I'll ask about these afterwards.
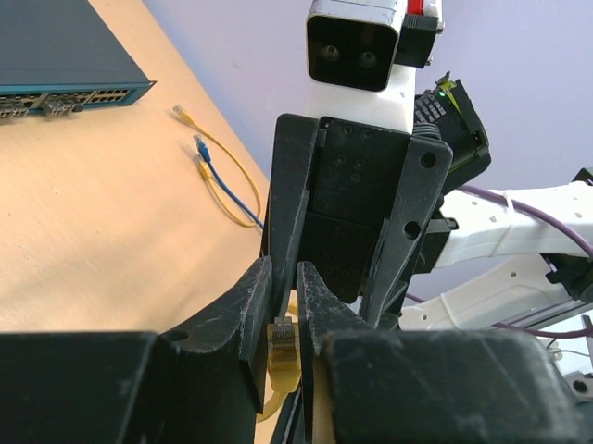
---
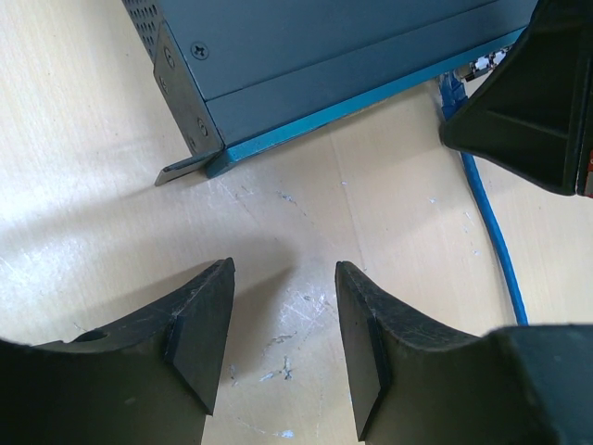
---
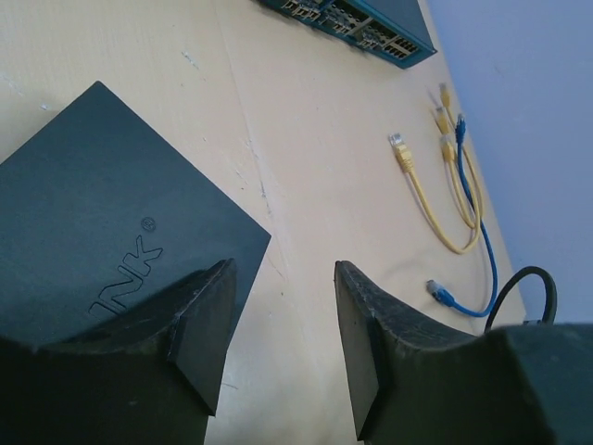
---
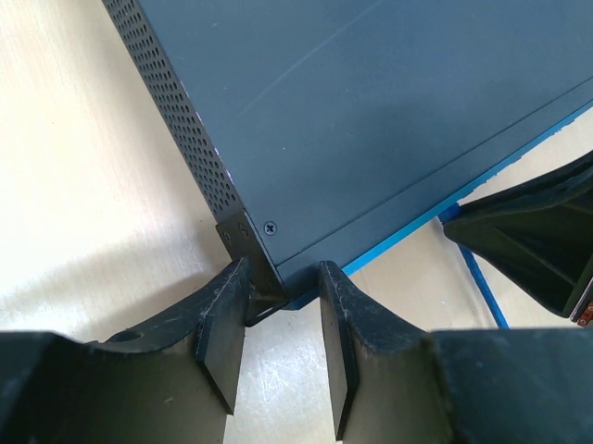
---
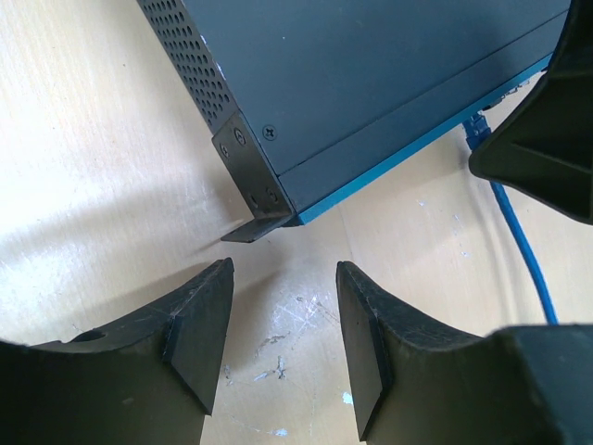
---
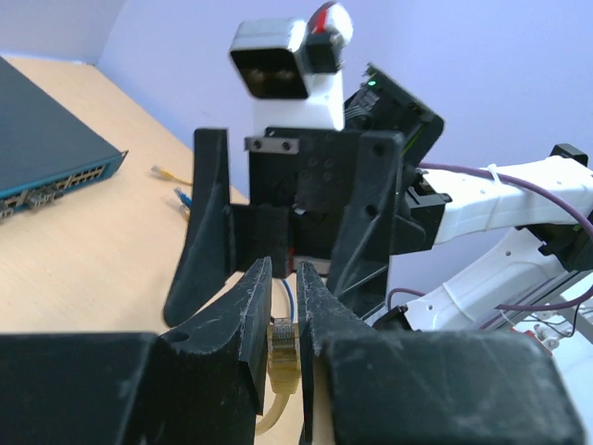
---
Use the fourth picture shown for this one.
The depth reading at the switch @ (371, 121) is 17.3 cm.
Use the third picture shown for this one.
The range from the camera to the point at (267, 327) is 19.8 cm.
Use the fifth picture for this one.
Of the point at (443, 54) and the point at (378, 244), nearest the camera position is the point at (443, 54).
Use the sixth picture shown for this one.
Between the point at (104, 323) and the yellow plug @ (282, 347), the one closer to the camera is the yellow plug @ (282, 347).
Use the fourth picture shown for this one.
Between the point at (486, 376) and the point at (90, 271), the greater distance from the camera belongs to the point at (90, 271).
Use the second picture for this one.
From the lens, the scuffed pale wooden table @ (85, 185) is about 13.1 cm away.
